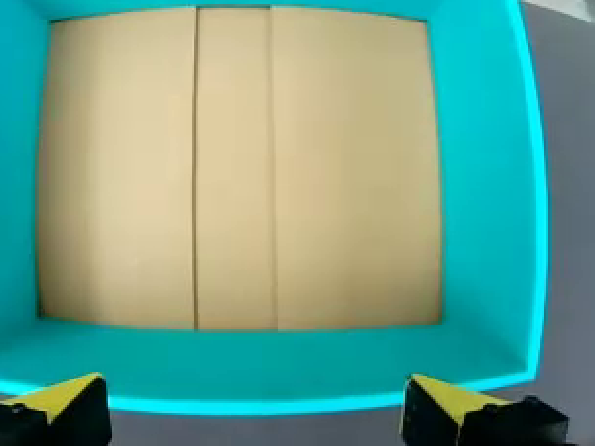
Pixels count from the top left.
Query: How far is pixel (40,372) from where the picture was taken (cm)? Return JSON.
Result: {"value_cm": 20.5}
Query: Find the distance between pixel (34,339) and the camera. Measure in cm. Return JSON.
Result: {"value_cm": 25.9}
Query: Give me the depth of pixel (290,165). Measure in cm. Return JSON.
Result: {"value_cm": 33.3}
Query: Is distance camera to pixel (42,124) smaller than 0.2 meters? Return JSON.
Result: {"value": false}
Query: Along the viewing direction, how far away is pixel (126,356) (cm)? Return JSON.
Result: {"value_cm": 25.1}
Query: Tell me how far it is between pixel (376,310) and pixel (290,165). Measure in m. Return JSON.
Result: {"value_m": 0.140}
